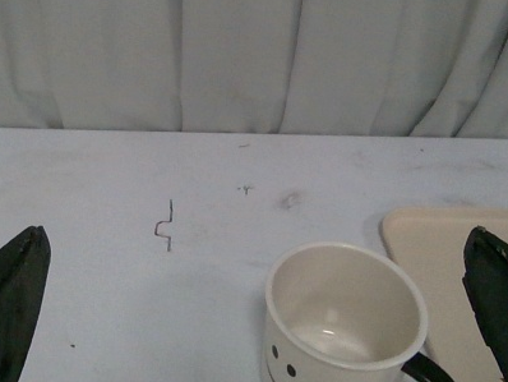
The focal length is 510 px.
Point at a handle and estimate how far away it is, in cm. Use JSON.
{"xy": [420, 368], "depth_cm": 27.7}
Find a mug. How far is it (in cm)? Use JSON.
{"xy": [346, 317], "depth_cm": 37.4}
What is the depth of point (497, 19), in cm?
51.4
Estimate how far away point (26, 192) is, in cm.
52.2
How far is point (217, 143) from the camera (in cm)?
60.4
